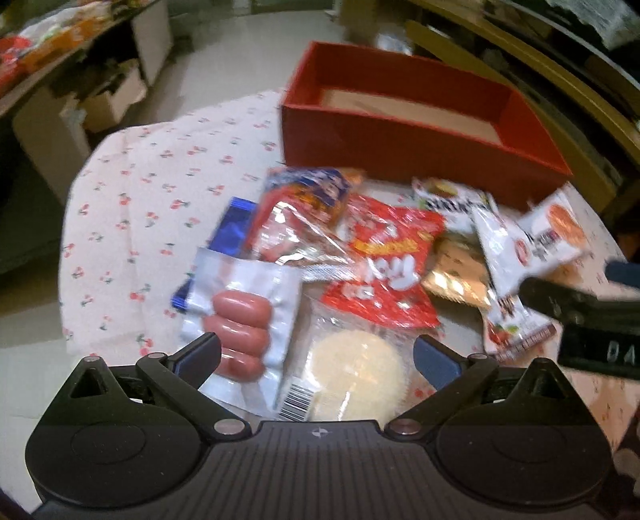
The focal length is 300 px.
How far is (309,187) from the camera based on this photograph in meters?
0.211

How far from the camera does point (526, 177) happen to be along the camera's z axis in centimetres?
22.6

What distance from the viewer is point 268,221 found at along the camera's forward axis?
0.194 metres

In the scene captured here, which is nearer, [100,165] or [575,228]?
[575,228]

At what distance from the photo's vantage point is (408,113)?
0.326 meters

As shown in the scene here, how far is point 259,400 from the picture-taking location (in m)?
0.162

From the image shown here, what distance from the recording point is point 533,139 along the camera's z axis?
10.30 inches

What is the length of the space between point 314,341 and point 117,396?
13.7 centimetres

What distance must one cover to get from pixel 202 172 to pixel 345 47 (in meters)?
0.234

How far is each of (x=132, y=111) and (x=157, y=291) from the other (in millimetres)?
748

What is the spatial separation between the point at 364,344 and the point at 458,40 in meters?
0.703

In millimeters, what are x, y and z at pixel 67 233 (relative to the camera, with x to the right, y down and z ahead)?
(-233, -35, 199)

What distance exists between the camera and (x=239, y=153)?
0.894 feet

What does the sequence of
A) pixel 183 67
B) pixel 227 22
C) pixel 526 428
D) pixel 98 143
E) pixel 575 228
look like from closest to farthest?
pixel 526 428
pixel 575 228
pixel 98 143
pixel 183 67
pixel 227 22

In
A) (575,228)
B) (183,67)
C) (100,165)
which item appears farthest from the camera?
(183,67)

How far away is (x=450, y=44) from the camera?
0.472 metres

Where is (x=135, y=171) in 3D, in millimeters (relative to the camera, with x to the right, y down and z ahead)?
(-191, -103, 251)

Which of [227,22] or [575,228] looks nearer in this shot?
[575,228]

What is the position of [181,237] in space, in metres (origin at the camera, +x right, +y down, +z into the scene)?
(-0.112, -0.028, 0.221)

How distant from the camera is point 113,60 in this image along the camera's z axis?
20.99 inches

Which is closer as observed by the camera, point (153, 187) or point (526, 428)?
point (526, 428)

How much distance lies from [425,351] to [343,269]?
7.9cm

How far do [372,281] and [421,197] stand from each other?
0.313 ft
